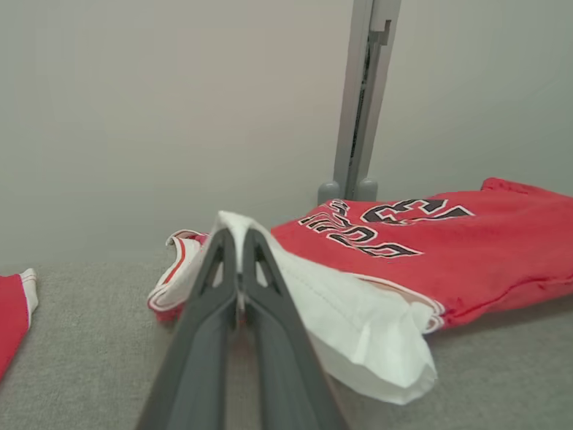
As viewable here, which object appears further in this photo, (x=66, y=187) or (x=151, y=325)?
(x=66, y=187)

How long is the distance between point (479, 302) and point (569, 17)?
0.619 m

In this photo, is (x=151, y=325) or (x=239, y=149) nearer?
(x=151, y=325)

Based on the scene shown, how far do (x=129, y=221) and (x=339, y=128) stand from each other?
392mm

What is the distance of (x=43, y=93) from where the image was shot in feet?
1.502

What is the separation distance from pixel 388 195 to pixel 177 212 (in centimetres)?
39.6

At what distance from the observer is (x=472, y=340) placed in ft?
0.748

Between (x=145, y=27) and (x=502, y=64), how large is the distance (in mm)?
563

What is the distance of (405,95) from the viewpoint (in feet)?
1.978

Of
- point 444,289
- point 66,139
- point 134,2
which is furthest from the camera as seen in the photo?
point 66,139

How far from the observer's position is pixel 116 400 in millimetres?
187

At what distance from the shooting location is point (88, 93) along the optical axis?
1.556 feet

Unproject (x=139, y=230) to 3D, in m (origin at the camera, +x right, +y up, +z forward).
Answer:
(-0.260, -0.028, 0.612)

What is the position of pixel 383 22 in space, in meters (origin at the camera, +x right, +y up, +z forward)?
(0.143, 0.283, 0.538)

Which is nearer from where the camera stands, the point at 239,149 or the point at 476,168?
the point at 239,149

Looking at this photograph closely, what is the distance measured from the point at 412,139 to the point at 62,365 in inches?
24.27

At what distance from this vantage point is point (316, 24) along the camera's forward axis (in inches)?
20.17

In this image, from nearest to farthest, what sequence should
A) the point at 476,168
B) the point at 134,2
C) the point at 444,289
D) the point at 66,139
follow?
the point at 444,289 → the point at 134,2 → the point at 66,139 → the point at 476,168

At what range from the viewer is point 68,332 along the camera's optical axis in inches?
8.86

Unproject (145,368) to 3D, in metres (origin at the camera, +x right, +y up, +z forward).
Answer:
(-0.083, -0.092, 0.204)

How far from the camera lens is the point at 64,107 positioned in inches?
18.68

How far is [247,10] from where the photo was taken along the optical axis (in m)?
0.478

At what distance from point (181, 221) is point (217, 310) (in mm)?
573
